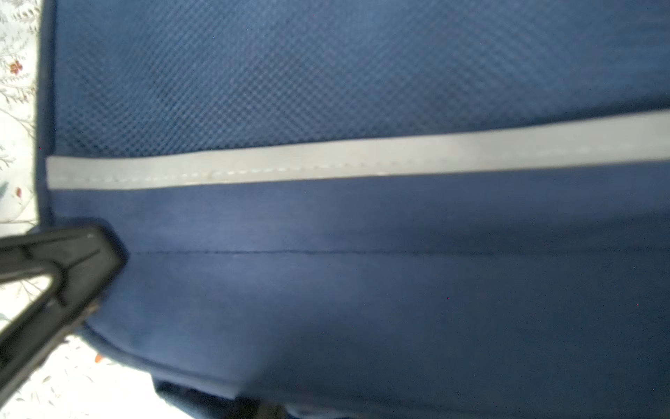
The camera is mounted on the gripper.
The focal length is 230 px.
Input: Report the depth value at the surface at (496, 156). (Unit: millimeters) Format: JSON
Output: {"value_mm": 51}
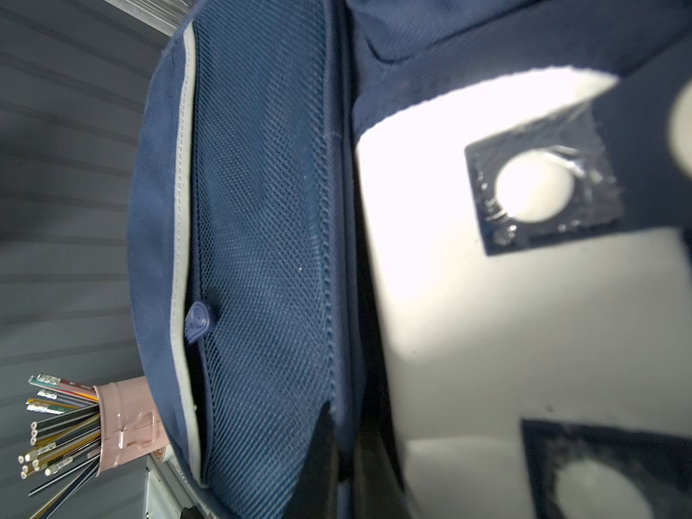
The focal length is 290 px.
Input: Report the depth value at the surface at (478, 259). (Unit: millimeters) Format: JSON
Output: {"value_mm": 64}
